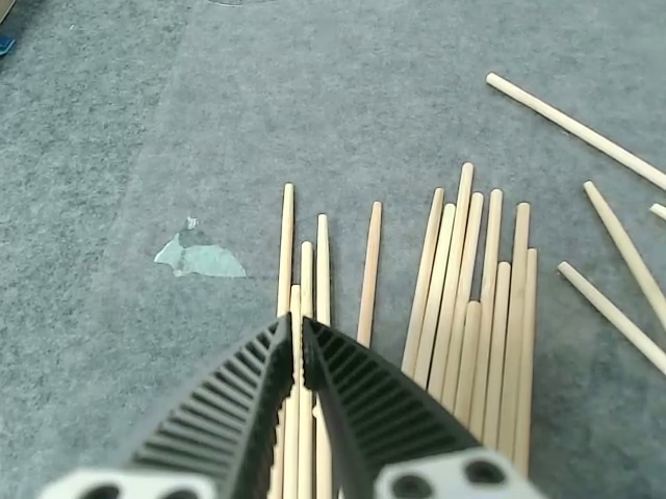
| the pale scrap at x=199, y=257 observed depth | 9.3 inches |
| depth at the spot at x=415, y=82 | 10.7 inches |
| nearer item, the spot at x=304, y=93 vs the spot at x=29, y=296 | the spot at x=29, y=296 |
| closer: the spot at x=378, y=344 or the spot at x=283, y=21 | the spot at x=378, y=344 |
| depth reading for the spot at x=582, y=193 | 8.8 inches |
